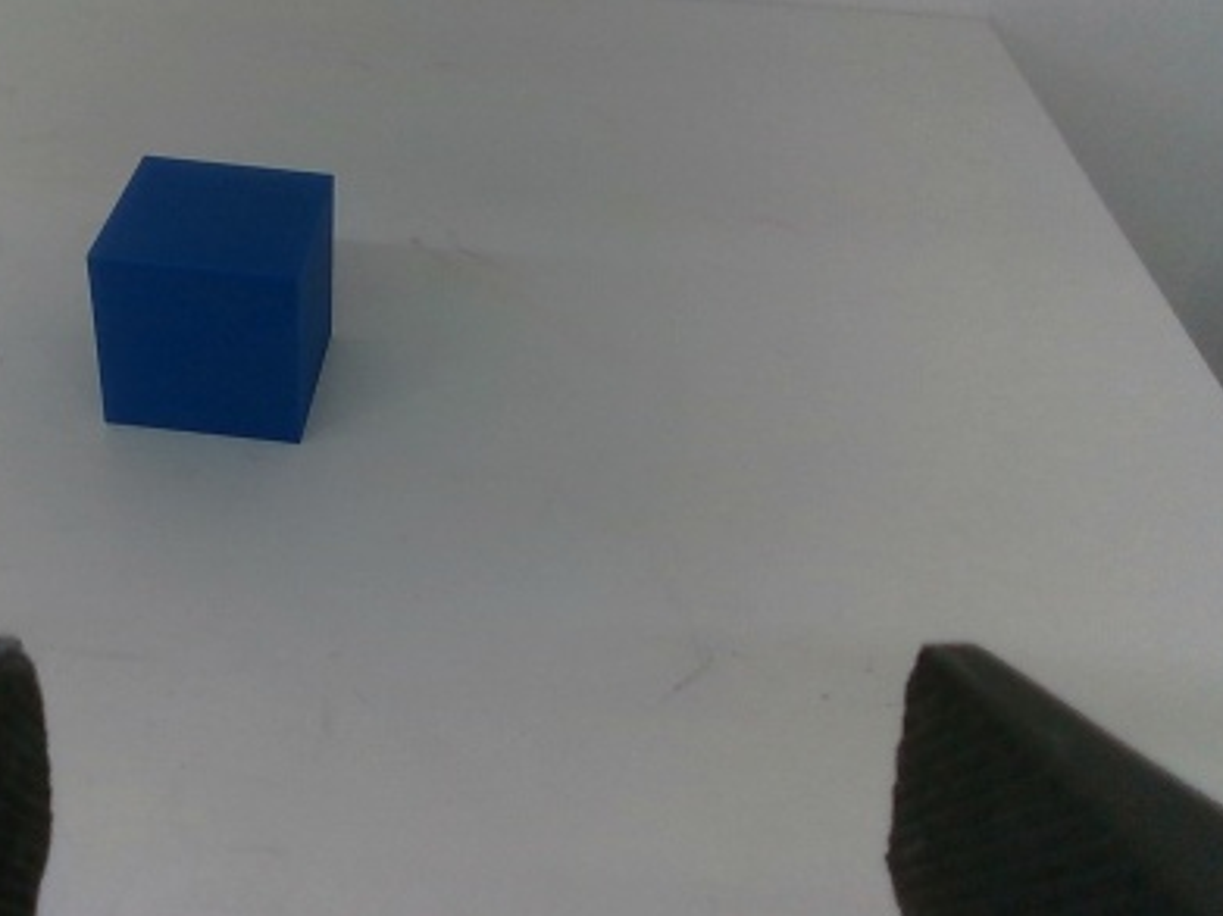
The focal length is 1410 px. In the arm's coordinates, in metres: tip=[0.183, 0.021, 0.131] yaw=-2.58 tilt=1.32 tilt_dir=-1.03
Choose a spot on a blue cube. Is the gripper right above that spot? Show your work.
Blue cube: at (214, 292)
Where the gripper would land: below the image
Gap right in the image ~ -0.048 m
Gap up in the image ~ 0.210 m
Image right, in the arm's axes = (cos(yaw), sin(yaw)) = (cos(-2.58), sin(-2.58)) = (-0.846, -0.533)
Image up, in the arm's axes = (-sin(yaw), cos(yaw)) = (0.533, -0.846)
Move = gap right * image right + gap up * image up = -0.048 * (-0.846, -0.533) + 0.210 * (0.533, -0.846) = (0.153, -0.152) m
Goal = tip + move = (0.183, 0.021) + (0.153, -0.152) = (0.336, -0.131) m
Length of the move = sqrt(0.153**2 + (-0.152)**2) = 0.216 m
Lined up (within 0.02 m)? 0.216 >= 0.02, so no
